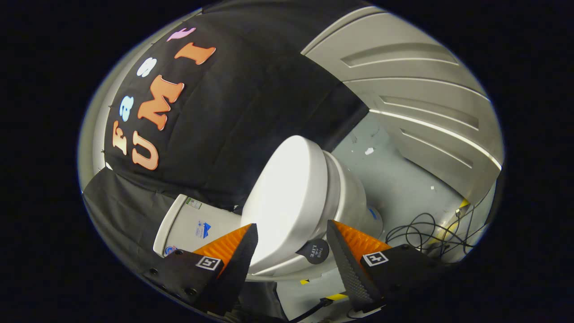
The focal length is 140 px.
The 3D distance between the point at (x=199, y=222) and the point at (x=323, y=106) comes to 1215 mm.
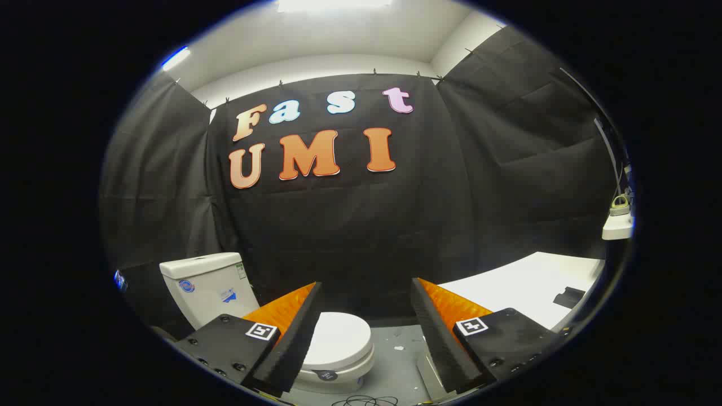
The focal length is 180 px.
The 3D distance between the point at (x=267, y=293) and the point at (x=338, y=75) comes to 2300 mm.
